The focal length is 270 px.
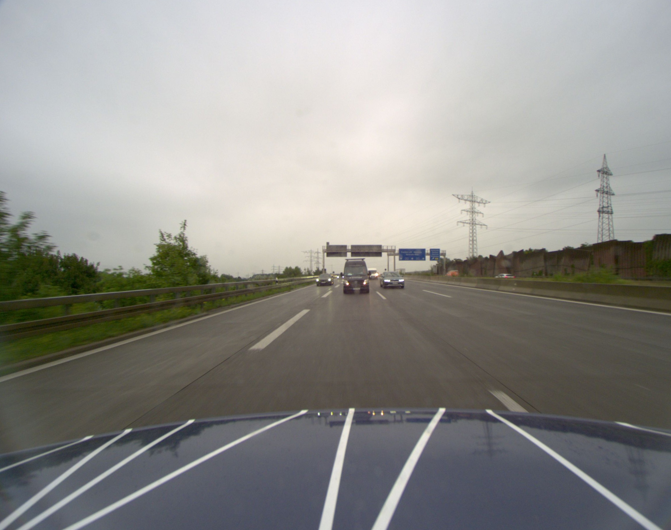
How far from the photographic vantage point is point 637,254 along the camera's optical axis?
28.0 metres

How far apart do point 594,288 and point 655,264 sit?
88.1ft

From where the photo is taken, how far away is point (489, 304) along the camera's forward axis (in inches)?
472

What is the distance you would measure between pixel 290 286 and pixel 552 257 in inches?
1652

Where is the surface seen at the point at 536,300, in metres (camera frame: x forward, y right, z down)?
(12.66, 10.05, 1.79)

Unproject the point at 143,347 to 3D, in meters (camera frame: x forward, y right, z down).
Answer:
(6.74, -4.62, 2.00)

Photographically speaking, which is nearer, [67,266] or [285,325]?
[285,325]

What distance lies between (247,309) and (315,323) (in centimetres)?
566

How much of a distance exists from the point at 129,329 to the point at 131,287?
1279 centimetres

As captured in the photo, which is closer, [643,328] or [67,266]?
[643,328]

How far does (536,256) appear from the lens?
44.5m

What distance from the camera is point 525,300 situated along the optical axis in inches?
519

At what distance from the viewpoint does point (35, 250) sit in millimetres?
10086

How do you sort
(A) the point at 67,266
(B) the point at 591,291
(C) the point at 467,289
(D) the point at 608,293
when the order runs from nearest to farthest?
1. (D) the point at 608,293
2. (B) the point at 591,291
3. (C) the point at 467,289
4. (A) the point at 67,266

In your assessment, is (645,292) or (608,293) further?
(608,293)

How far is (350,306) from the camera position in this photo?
1306cm

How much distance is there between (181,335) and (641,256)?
4320cm

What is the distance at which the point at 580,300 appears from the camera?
11.3 m

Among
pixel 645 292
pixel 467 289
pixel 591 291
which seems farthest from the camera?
pixel 467 289

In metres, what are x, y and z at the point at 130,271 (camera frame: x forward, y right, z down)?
(18.14, -13.11, 0.43)

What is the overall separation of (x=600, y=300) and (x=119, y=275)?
2535 cm

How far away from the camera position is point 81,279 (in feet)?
138

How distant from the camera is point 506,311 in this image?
10.1m
